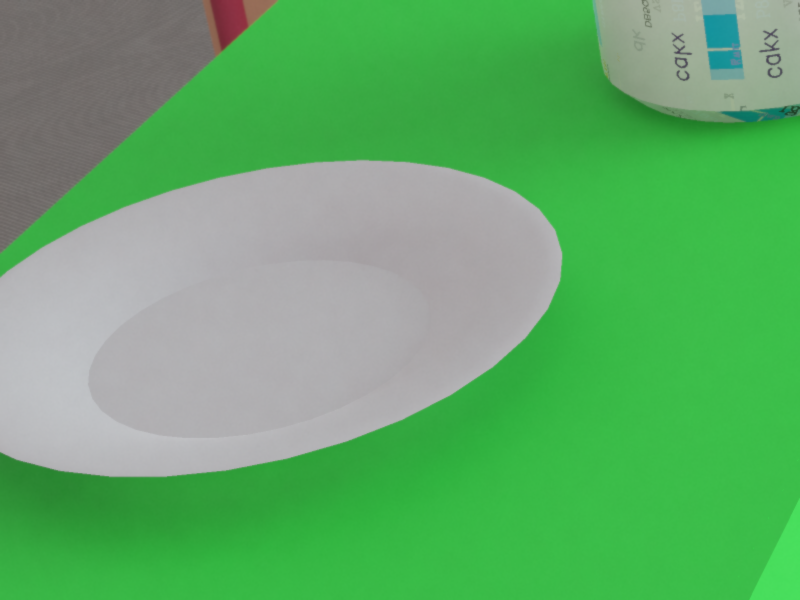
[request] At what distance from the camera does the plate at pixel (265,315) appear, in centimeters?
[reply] 57.3 centimetres
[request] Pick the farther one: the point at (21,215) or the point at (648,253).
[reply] The point at (21,215)
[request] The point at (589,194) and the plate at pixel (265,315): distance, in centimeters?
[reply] 9.0 centimetres
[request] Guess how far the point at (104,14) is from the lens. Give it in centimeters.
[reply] 447.0 centimetres
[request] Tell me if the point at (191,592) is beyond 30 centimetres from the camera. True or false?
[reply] True
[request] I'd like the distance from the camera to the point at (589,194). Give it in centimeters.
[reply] 60.8 centimetres
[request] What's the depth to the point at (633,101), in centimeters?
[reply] 65.1 centimetres
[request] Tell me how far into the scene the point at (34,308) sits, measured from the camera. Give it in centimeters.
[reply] 58.0 centimetres
